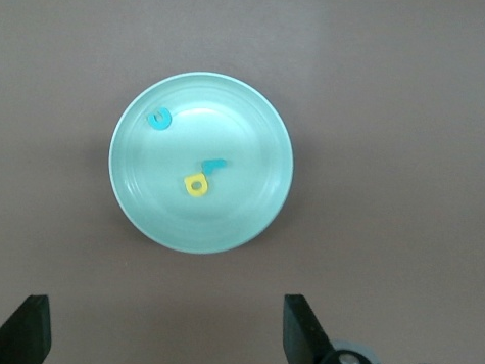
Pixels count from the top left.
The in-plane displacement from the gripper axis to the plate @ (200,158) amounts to 1.8 centimetres right and 3.1 centimetres up.
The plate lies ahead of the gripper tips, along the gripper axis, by 28.6 centimetres.
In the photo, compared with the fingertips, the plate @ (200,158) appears higher.
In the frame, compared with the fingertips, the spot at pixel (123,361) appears lower.
